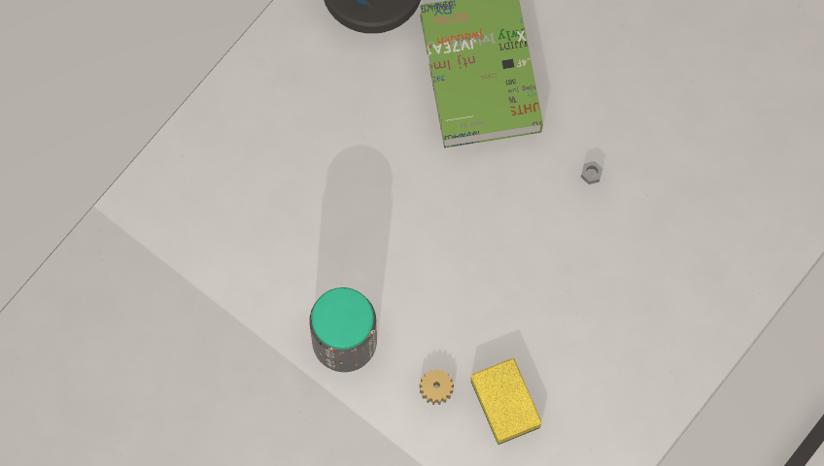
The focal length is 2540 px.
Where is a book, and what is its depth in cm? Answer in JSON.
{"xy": [480, 70], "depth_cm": 339.9}
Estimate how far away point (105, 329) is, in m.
3.333
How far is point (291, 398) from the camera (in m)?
3.308
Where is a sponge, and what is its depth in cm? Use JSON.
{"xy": [505, 401], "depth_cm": 327.7}
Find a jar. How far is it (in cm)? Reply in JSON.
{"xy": [343, 329], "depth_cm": 319.8}
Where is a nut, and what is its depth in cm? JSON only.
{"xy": [595, 167], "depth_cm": 338.8}
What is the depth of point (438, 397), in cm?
329.0
